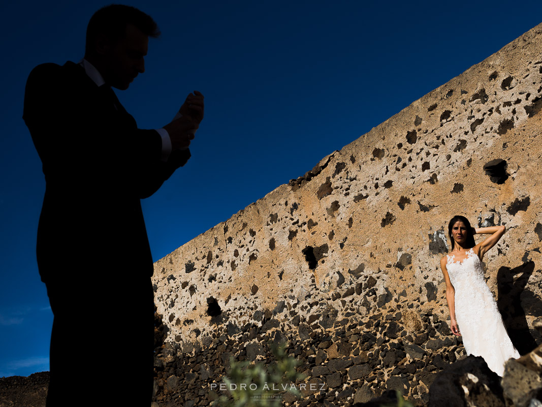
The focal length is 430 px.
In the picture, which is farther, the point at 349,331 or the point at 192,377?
the point at 192,377

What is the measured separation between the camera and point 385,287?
438 centimetres

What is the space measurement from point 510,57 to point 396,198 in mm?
1624

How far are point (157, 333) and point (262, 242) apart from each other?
275 centimetres

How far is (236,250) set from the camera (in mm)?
6407

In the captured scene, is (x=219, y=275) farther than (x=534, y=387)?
Yes

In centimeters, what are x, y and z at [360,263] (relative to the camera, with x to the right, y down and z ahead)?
(96, 64, 468)

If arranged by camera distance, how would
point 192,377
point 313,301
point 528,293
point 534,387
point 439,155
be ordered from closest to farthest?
point 534,387 → point 528,293 → point 439,155 → point 313,301 → point 192,377

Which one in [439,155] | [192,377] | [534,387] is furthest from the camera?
[192,377]

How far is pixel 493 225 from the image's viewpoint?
3.67 m

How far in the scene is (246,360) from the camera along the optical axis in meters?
5.68

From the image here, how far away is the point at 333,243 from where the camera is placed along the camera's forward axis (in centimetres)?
506

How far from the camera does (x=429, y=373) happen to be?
3775 mm

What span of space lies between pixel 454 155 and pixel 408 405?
3.10 meters

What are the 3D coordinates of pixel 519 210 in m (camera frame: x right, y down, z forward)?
(2.03, 0.06, 3.55)

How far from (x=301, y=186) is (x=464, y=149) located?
214 centimetres

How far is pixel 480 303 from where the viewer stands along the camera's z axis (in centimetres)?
313

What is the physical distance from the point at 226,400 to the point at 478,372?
447 cm

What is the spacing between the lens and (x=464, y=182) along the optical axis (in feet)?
13.0

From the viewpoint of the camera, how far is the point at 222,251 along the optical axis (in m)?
6.64

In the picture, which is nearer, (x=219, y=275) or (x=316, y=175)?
(x=316, y=175)

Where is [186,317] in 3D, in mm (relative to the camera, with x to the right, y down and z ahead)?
(-1356, 1814, 6932)

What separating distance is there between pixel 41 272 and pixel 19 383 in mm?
11812
